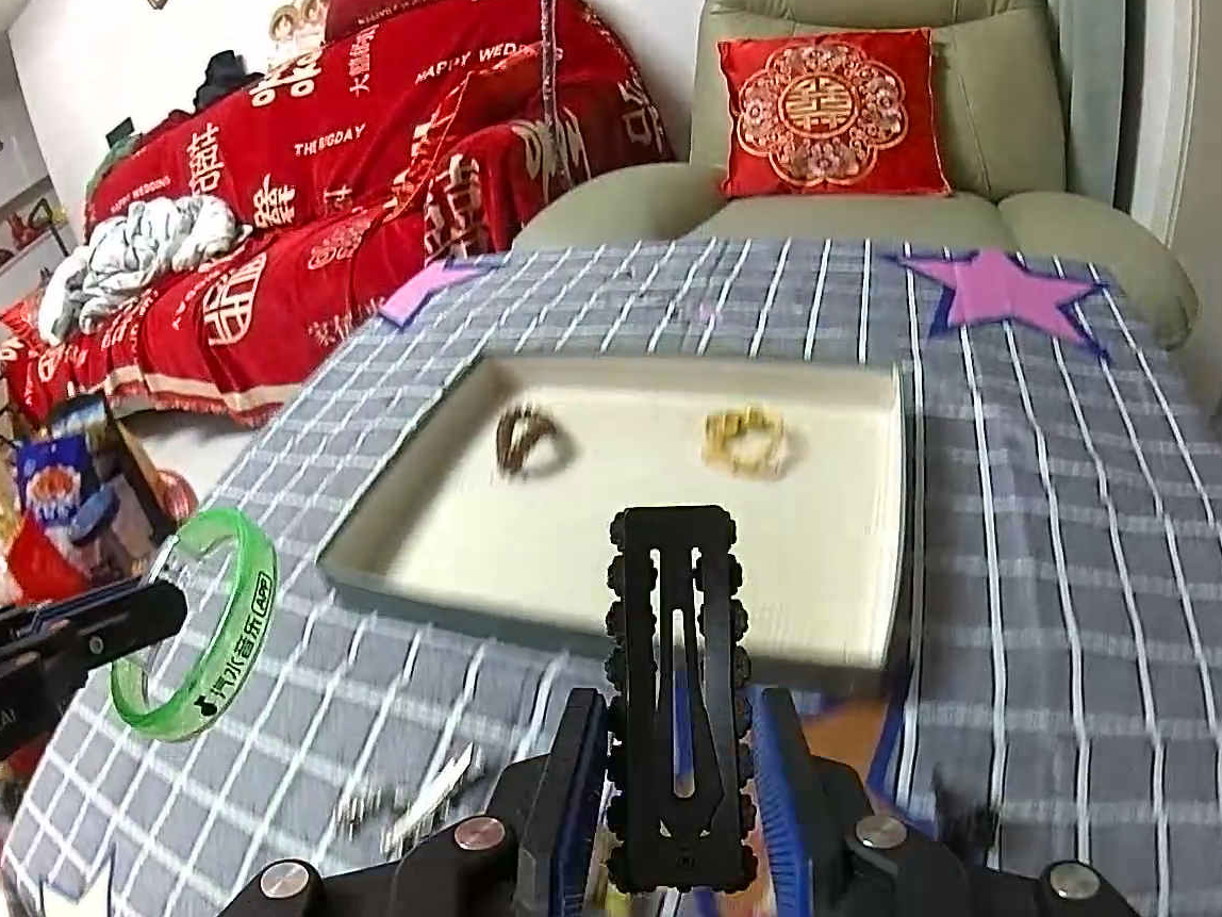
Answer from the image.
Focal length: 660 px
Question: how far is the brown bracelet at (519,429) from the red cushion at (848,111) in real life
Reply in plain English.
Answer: I get 0.945 m.

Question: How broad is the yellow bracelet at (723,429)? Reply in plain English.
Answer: roughly 0.048 m

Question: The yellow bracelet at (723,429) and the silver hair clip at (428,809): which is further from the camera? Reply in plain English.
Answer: The yellow bracelet is further away.

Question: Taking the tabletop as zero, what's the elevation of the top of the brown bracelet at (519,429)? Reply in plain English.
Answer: It reaches 0.024 m.

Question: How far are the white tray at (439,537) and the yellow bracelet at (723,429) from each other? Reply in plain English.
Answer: Somewhere around 0.177 m.

